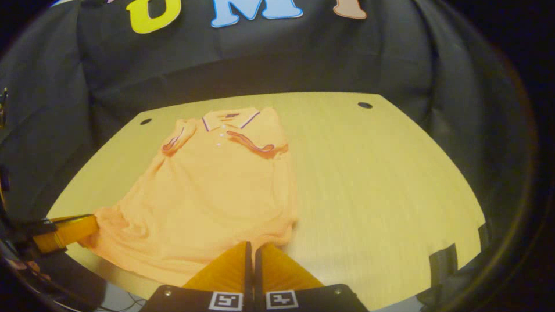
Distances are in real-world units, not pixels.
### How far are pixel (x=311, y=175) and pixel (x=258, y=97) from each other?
18.0 in

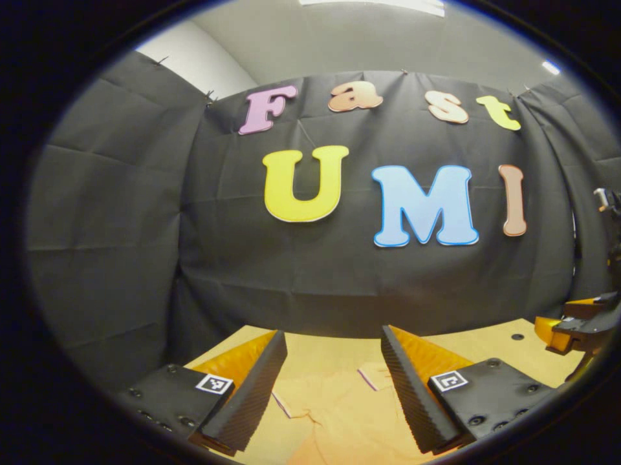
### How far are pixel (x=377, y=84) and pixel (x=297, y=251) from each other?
40.4 in

